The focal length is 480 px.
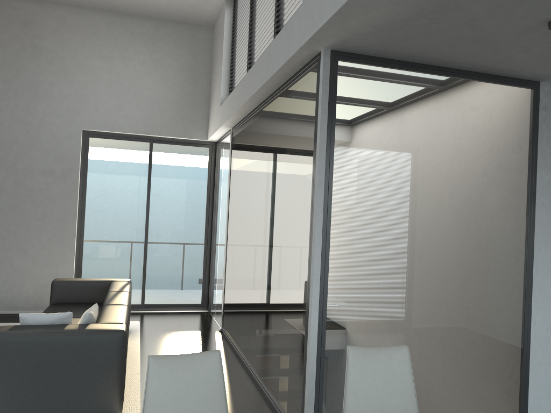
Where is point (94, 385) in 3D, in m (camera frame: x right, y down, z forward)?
(-1.31, 1.30, 3.46)

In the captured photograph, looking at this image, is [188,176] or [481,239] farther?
[188,176]

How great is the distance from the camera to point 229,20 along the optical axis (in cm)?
649

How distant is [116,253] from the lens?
7248 mm

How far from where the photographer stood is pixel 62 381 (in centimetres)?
340

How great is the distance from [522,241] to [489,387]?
3.70 feet

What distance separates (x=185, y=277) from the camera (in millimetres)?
7556

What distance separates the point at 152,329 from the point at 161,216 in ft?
6.30

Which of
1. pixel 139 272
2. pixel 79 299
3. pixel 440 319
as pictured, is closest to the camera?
pixel 440 319

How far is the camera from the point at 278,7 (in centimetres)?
421

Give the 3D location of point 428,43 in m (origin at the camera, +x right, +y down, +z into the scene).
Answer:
(0.97, -1.03, 3.03)

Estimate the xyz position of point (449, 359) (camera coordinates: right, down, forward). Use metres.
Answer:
(1.26, 1.11, 3.46)

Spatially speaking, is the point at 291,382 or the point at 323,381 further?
the point at 291,382

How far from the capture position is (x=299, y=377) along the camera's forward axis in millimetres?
3332

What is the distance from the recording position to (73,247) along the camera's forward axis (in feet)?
22.9

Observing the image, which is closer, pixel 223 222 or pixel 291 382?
pixel 291 382

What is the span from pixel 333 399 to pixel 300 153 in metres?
1.75

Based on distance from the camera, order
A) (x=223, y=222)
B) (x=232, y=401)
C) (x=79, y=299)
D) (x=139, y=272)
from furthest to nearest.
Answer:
(x=139, y=272) → (x=223, y=222) → (x=79, y=299) → (x=232, y=401)

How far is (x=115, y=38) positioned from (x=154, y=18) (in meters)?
0.67

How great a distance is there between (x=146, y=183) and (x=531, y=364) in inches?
223

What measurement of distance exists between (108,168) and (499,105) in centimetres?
556

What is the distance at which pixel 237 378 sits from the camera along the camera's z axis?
4.52 meters

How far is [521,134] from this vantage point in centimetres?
365
